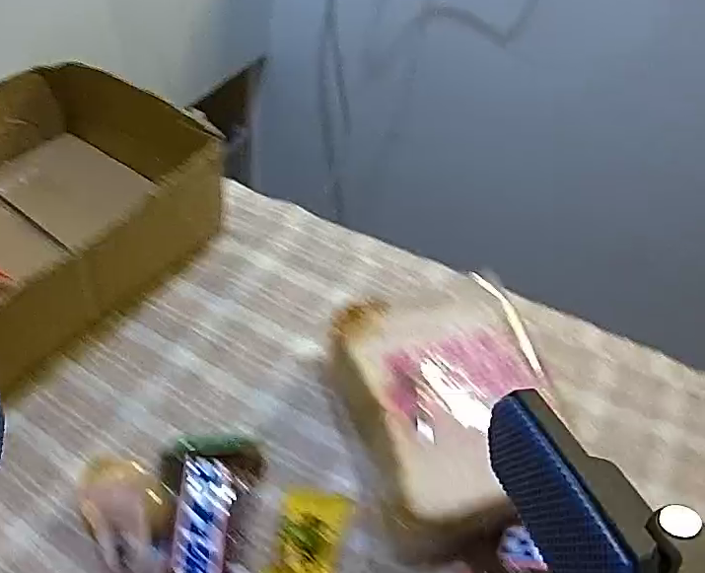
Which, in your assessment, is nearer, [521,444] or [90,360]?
[521,444]

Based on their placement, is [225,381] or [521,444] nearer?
[521,444]

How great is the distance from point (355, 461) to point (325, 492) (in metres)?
0.021

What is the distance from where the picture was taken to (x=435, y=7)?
64.5 centimetres

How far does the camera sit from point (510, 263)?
2.692 feet

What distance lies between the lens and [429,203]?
0.823 metres

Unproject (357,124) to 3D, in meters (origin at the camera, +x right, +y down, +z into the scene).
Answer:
(0.010, -0.215, 0.796)

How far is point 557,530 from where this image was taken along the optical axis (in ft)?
0.290

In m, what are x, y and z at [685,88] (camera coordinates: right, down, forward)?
(0.373, -0.199, 0.567)

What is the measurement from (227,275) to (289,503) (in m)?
0.136

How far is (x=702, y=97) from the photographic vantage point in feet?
1.847

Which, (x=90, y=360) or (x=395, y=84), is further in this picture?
(x=395, y=84)

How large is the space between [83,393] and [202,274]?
95mm

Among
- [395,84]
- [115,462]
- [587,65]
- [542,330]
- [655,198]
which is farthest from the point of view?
[395,84]

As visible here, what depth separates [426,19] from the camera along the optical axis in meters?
0.658

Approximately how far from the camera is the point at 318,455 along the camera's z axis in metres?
0.262

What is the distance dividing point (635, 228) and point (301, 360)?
562 millimetres

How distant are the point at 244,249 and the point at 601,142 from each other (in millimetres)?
495

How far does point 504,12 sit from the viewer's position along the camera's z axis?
0.612 meters

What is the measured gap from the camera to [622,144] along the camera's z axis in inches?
25.33

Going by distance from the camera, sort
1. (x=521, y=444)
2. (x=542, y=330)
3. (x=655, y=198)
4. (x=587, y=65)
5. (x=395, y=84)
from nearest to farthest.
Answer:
(x=521, y=444), (x=542, y=330), (x=587, y=65), (x=655, y=198), (x=395, y=84)

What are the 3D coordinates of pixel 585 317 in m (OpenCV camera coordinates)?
(0.328, 0.048, 0.809)

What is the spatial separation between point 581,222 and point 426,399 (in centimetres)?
56.5
